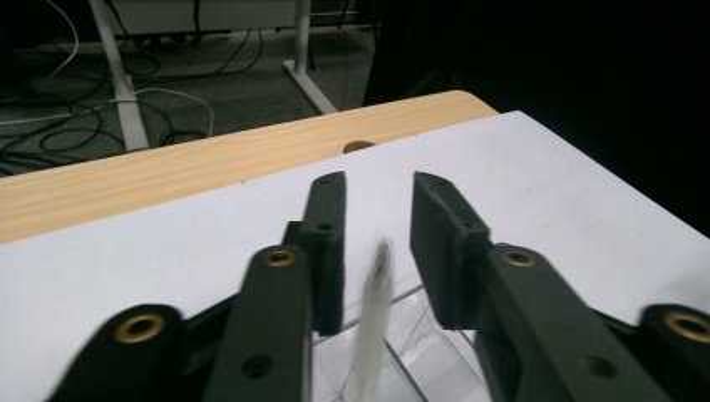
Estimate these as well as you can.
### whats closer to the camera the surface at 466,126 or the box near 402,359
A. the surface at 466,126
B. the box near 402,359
B.

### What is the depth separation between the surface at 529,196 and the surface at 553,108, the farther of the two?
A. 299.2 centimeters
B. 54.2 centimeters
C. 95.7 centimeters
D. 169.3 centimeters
B.

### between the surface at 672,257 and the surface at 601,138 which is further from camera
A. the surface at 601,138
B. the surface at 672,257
A.

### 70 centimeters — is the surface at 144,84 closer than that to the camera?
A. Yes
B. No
B.

